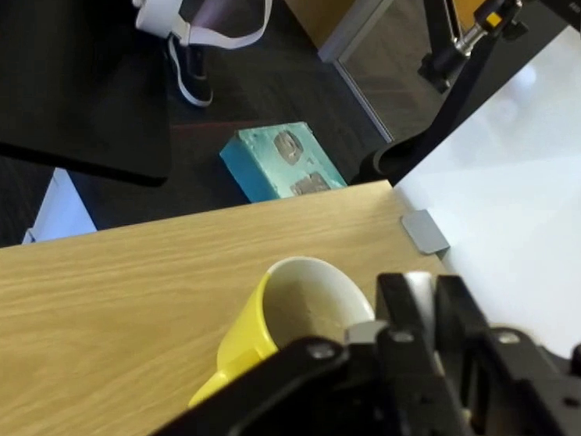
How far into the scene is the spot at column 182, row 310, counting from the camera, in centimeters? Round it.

46 cm

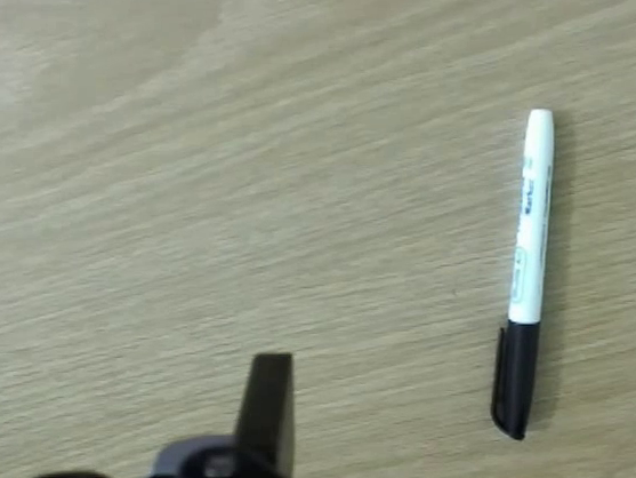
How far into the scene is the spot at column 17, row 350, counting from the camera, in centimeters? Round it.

36 cm

